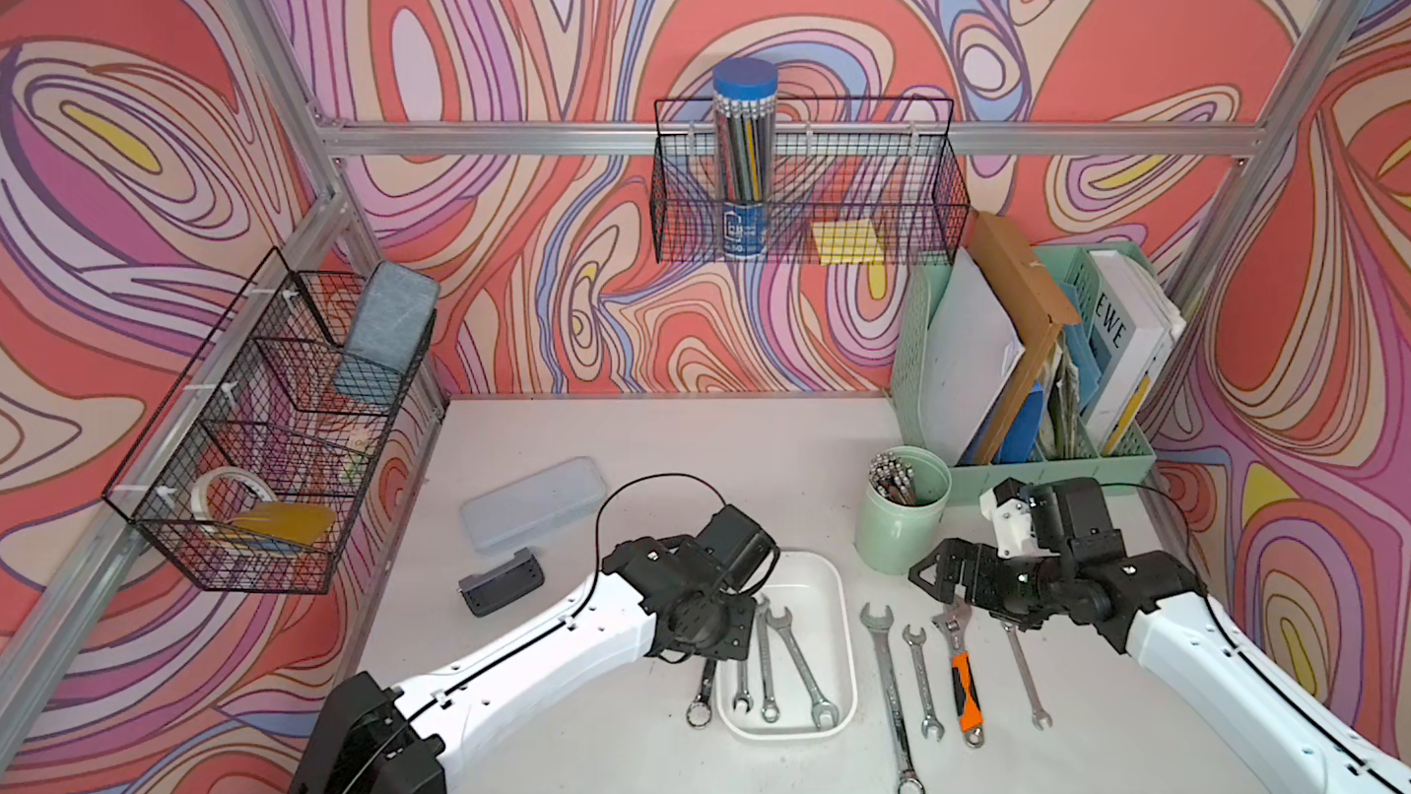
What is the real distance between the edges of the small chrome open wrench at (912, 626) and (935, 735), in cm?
13.5
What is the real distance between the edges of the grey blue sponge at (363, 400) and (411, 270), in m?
0.16
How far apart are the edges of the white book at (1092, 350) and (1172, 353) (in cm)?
9.6
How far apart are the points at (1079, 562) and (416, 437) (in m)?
1.04
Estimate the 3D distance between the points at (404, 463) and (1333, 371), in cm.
128.1
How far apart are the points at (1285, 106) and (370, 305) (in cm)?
110.4
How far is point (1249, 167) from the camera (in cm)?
92.7
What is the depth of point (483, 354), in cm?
119.2
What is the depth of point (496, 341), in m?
1.17
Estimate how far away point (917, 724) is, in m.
0.88
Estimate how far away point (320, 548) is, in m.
0.67
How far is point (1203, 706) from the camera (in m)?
0.52
